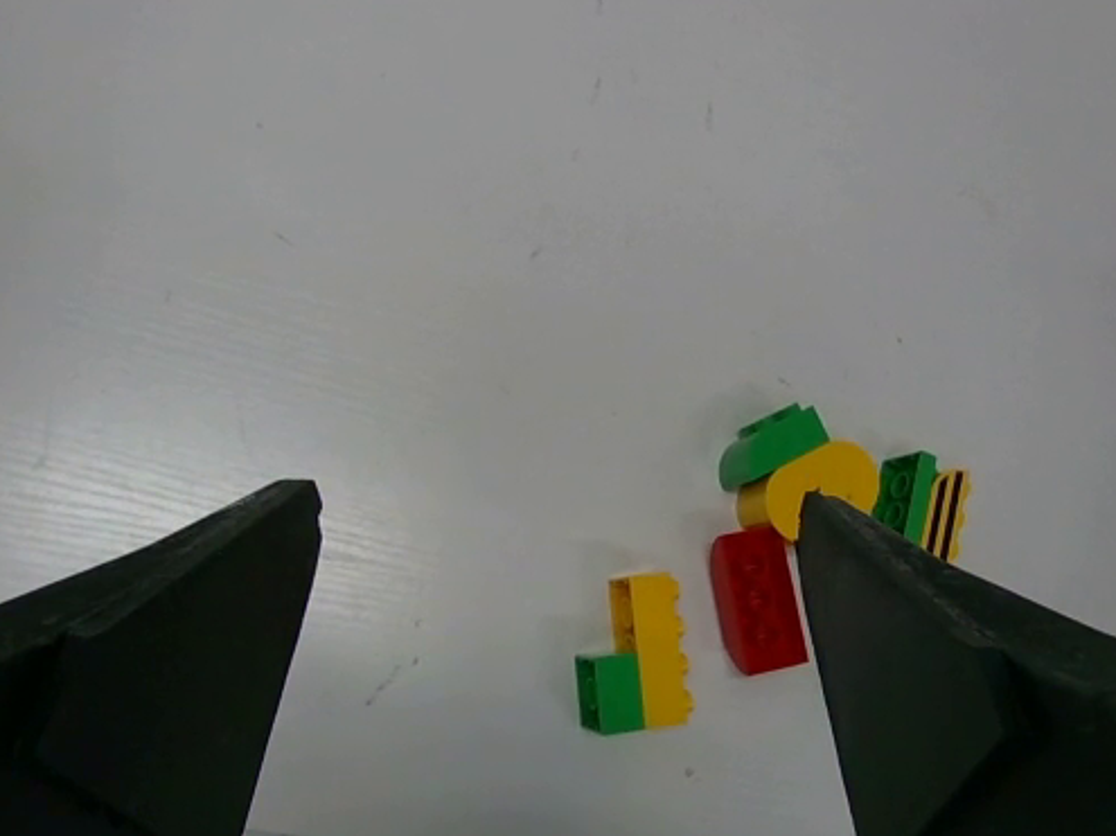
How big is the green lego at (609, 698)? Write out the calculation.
Actual span ≈ 3.0 cm
Edges: (606, 656), (613, 732)
Apparent span = √((613 - 606)² + (732 - 656)²) = 76 px
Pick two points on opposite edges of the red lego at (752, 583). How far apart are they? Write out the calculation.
Actual span ≈ 6.3 cm
Edges: (741, 532), (771, 671)
Apparent span = √((771 - 741)² + (671 - 532)²) = 142 px
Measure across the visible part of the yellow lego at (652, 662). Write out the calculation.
Actual span ≈ 6.2 cm
Edges: (640, 576), (661, 726)
Apparent span = √((661 - 640)² + (726 - 576)²) = 151 px
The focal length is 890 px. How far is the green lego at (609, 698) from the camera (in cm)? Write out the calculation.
Distance = focal length · actual span / apparent span = 890 · 3.0 / 76 = 35.1 cm
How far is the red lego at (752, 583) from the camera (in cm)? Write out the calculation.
Distance = focal length · actual span / apparent span = 890 · 6.3 / 142 = 39.5 cm
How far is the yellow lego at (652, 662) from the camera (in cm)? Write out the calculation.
Distance = focal length · actual span / apparent span = 890 · 6.2 / 151 = 36.5 cm
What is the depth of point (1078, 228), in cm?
53.5
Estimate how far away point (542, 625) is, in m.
0.39
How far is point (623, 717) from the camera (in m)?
0.36
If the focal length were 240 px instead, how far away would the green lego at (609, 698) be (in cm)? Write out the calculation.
Distance = focal length · actual span / apparent span = 240 · 3.0 / 76 = 9.5 cm
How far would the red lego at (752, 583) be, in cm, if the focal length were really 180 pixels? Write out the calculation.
Distance = focal length · actual span / apparent span = 180 · 6.3 / 142 = 8.0 cm
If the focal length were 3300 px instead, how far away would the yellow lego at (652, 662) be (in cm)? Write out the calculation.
Distance = focal length · actual span / apparent span = 3300 · 6.2 / 151 = 135.5 cm
